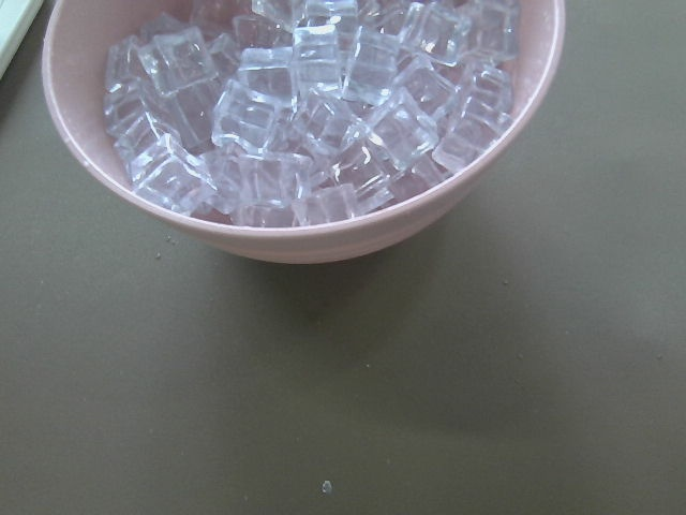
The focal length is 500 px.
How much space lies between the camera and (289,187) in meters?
0.20

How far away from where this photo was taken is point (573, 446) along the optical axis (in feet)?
0.71

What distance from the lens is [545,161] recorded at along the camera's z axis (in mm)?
266

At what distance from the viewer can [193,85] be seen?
21.7 centimetres

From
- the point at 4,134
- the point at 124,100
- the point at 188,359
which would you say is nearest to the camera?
the point at 124,100

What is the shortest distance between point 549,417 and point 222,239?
0.529ft

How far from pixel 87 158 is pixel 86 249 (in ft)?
0.34

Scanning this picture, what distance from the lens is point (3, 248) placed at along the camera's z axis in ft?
0.86

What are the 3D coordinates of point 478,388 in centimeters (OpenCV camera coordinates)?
(6.1, 5.8, 22.7)

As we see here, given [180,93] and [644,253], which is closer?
[180,93]

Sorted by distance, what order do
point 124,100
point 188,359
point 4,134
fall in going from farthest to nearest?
1. point 4,134
2. point 188,359
3. point 124,100

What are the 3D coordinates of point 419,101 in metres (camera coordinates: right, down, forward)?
(0.032, -0.066, 0.208)

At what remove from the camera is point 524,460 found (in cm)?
21.5

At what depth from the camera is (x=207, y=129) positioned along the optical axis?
0.21 meters

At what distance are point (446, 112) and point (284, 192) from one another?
74mm

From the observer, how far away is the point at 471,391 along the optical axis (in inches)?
8.91

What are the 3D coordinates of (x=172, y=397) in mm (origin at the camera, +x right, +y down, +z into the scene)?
(-80, 64, 232)

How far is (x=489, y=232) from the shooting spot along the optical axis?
0.25 meters

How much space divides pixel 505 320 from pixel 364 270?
7.1 cm

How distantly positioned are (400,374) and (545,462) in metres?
0.07

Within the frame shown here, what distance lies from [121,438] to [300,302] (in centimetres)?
10.2

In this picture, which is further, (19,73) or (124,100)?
(19,73)

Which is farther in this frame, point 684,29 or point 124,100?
point 684,29
